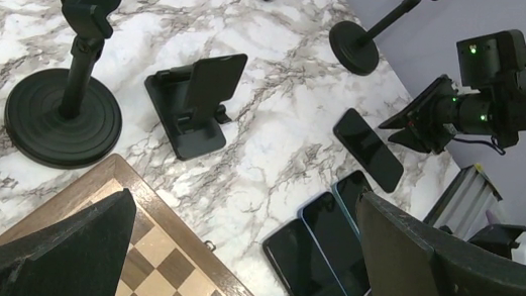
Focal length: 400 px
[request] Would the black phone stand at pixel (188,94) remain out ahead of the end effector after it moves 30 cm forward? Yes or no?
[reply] no
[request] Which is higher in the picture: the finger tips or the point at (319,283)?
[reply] the finger tips
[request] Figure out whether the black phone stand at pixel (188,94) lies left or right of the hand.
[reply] left
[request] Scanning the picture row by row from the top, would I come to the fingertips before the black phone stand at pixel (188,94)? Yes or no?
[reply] no
